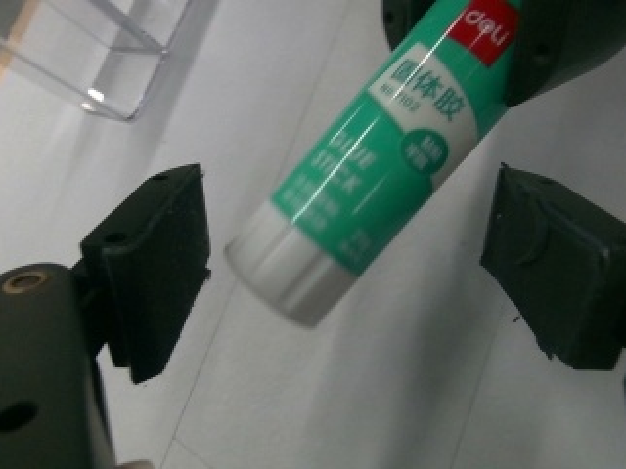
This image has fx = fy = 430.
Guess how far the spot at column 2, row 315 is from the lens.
2.6 inches.
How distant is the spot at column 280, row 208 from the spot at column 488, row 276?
2.9 inches.
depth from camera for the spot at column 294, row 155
6.7 inches.
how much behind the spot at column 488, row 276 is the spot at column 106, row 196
3.9 inches.
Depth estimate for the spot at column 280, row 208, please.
3.2 inches.
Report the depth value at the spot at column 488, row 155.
5.2 inches.
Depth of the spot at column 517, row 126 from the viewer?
5.1 inches.
